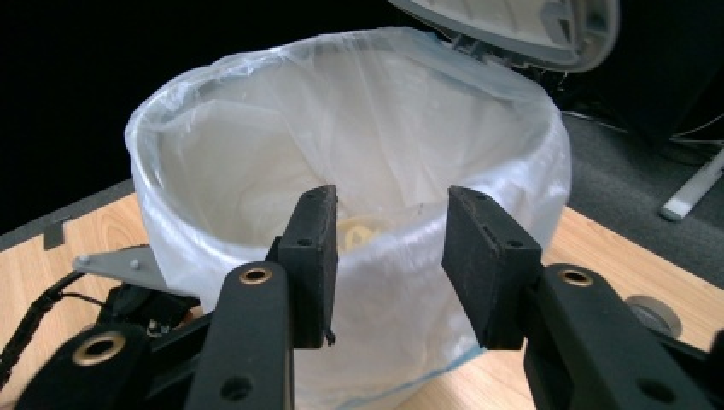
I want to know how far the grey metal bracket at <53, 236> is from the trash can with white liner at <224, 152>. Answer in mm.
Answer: 377
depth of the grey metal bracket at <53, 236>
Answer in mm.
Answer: 467
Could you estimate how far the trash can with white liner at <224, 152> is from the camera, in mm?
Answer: 248
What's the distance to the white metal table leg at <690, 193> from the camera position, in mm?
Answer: 1307
